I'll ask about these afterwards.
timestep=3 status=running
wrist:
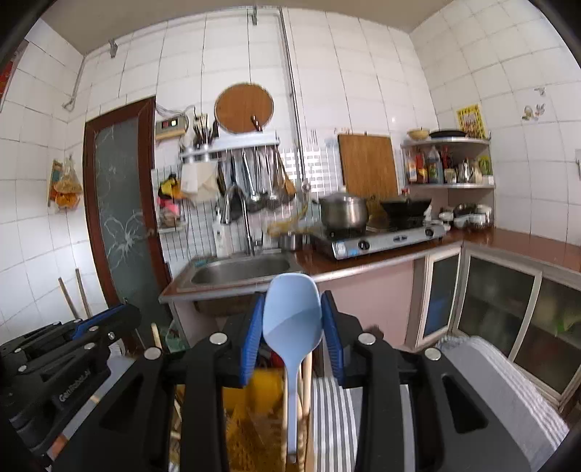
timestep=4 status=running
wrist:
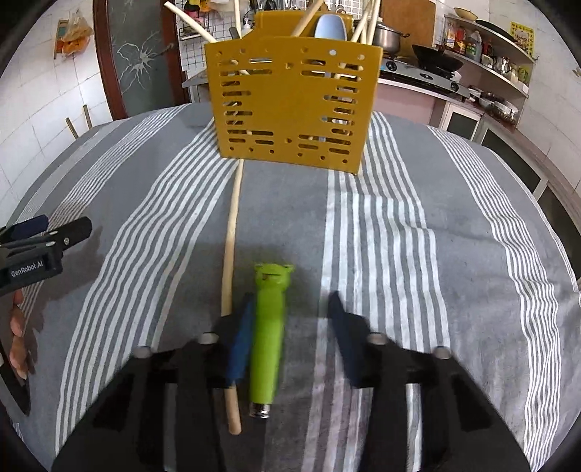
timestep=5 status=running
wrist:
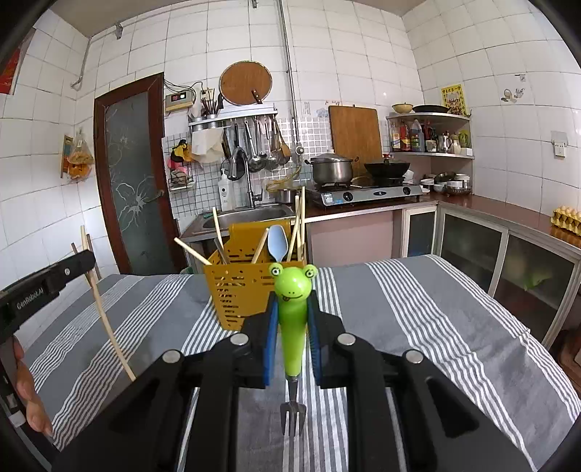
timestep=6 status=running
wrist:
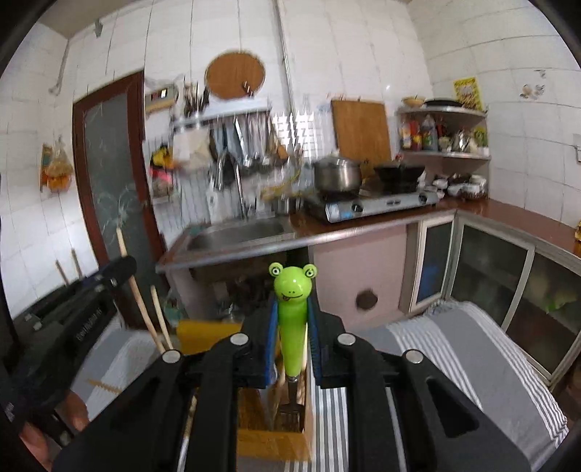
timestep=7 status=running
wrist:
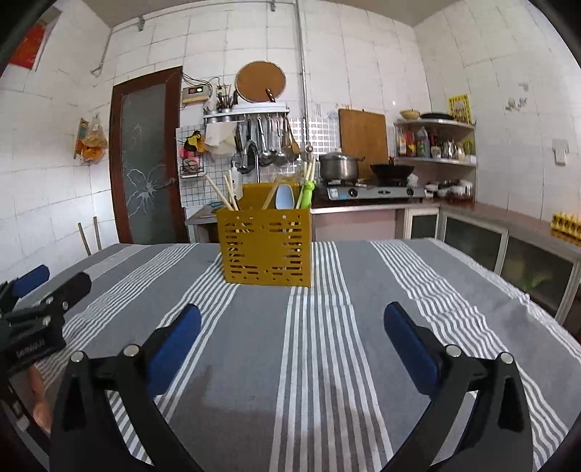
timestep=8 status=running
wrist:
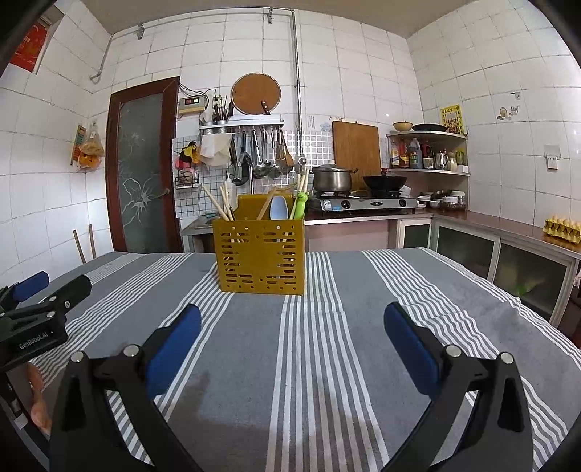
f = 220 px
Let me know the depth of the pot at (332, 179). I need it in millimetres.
1284 mm
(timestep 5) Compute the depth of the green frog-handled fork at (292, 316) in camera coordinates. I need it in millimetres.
110 mm
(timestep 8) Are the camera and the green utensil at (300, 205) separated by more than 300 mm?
yes
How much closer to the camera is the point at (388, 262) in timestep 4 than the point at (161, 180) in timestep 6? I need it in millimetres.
912 mm
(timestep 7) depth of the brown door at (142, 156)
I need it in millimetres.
1343 mm
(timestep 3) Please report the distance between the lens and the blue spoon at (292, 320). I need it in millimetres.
113 mm
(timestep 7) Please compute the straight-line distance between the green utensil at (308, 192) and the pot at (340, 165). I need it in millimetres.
960 mm
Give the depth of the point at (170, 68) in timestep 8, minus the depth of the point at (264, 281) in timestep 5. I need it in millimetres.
884 mm
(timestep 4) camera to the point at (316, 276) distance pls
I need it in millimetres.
137 mm
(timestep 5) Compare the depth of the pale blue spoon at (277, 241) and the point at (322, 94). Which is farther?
the point at (322, 94)
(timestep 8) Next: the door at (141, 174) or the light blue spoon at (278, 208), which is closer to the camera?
the light blue spoon
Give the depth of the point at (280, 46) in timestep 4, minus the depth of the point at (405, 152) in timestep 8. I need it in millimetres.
-1537 mm
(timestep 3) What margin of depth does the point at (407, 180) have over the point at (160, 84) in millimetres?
441 mm
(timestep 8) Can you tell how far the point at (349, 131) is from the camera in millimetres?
1616 mm
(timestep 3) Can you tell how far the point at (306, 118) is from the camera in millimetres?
1301 mm
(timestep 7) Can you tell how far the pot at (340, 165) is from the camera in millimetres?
1239 mm
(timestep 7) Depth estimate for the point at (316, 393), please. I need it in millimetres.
164 mm
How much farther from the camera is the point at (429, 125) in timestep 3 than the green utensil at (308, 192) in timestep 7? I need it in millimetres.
1121 mm
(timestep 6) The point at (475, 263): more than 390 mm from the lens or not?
yes
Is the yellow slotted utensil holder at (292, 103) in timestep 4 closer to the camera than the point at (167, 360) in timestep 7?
no
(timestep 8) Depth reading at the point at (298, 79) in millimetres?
1433 mm
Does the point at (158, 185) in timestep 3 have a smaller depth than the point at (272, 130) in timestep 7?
yes
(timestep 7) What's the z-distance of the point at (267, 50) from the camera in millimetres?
1276 mm
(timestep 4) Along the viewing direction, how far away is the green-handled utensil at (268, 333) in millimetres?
104 mm
